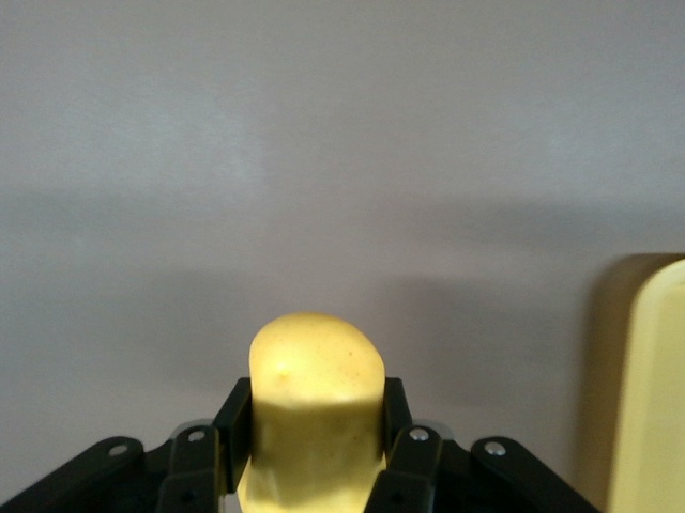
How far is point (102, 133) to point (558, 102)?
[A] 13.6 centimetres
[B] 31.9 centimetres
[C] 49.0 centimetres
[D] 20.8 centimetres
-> [B]
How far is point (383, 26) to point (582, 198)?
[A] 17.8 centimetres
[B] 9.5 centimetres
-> [A]
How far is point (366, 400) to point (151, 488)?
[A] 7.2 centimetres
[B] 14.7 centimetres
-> [A]
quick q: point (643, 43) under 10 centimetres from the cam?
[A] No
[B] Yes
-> [A]
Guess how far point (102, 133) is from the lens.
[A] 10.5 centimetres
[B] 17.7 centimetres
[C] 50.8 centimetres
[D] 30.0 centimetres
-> [D]
